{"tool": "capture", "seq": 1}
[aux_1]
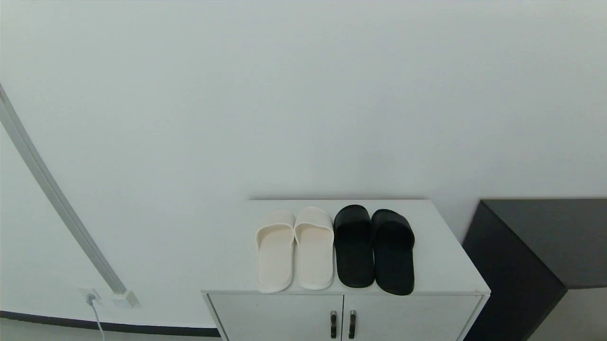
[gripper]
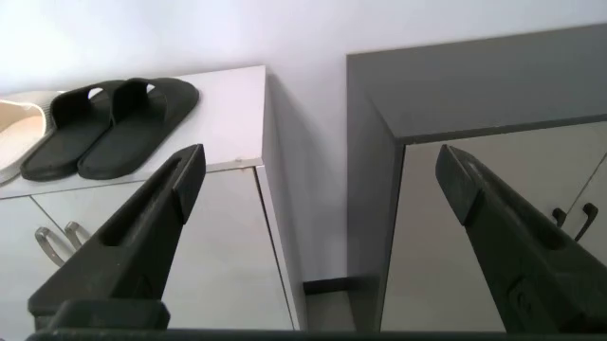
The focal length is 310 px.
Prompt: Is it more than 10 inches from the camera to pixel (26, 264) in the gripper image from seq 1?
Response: Yes

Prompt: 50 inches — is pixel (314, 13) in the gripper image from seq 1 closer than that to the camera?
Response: Yes

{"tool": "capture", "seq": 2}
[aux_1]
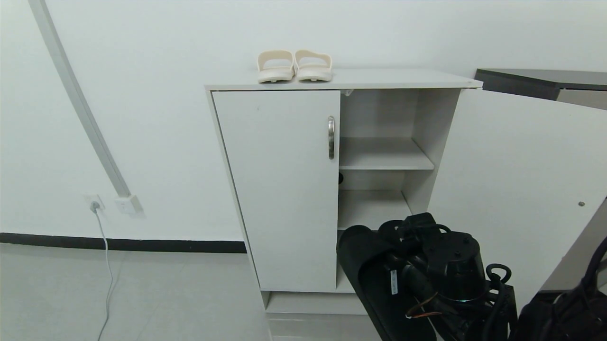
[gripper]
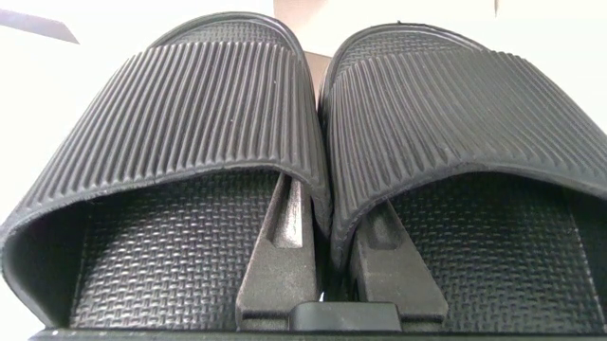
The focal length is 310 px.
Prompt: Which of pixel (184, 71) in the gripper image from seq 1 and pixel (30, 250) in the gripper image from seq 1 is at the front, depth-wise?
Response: Pixel (30, 250) in the gripper image from seq 1

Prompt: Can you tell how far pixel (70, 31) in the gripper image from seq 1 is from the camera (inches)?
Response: 20.2 inches

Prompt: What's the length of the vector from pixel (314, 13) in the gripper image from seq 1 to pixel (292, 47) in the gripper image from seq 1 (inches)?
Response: 2.7 inches

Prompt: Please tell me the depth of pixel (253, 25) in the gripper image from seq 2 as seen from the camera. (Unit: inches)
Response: 6.2 inches

